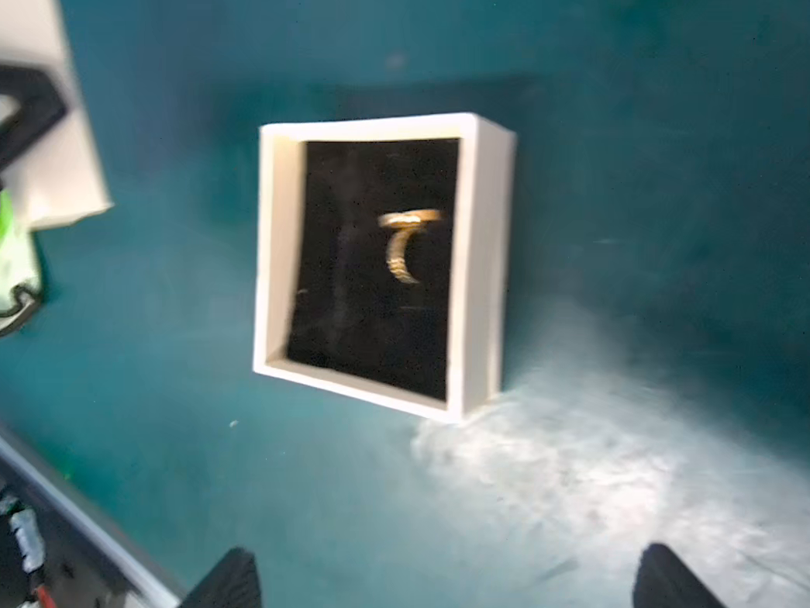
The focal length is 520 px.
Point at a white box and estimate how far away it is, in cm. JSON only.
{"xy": [483, 252], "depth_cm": 16.2}
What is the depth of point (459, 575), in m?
0.192
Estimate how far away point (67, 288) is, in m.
0.318
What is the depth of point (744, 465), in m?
0.146
